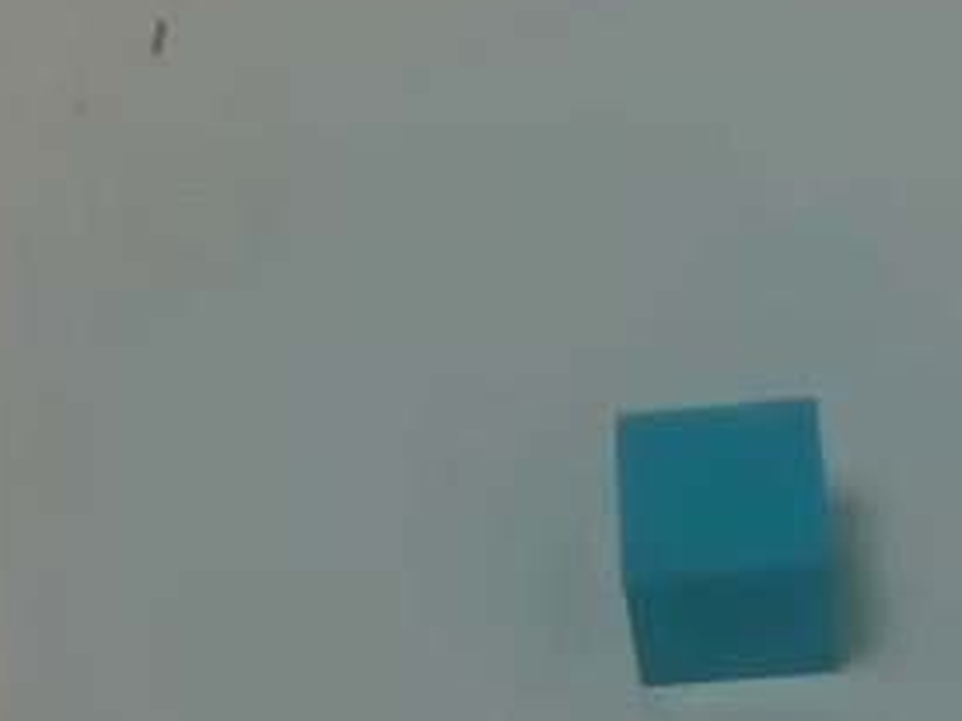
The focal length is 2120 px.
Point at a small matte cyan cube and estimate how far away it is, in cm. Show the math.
Pixel: (722, 488)
Endpoints: (715, 406), (740, 677)
Span in pixels = sqrt((740 - 715)^2 + (677 - 406)^2) = 272 px
Physical span: about 5.5 cm
Depth = focal length * physical span / span in pixels = 2120 * 5.5 / 272 = 42.9 cm
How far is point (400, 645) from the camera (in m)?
0.448
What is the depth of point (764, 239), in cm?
51.5
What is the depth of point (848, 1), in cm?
56.9
